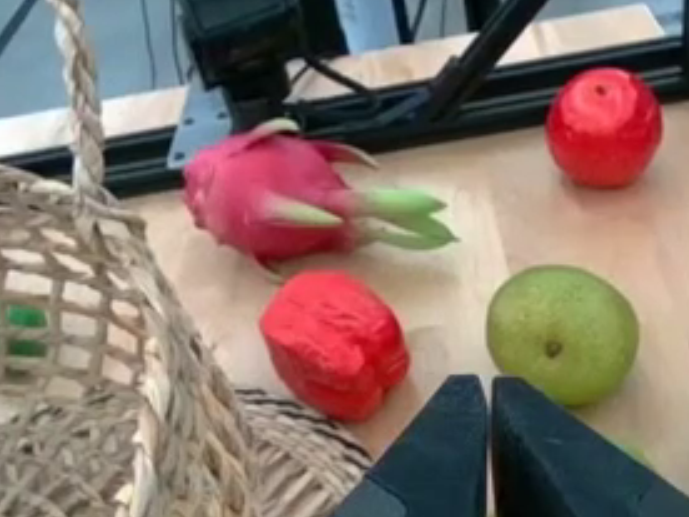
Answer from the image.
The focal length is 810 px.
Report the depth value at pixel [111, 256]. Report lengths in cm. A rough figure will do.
About 32 cm.
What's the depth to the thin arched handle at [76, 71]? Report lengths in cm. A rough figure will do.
About 29 cm.
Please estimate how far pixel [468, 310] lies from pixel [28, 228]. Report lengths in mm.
About 270 mm.
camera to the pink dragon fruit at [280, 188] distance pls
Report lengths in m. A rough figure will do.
About 0.54 m.
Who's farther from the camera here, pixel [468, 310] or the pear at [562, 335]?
Pixel [468, 310].
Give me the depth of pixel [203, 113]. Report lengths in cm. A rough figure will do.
About 72 cm.
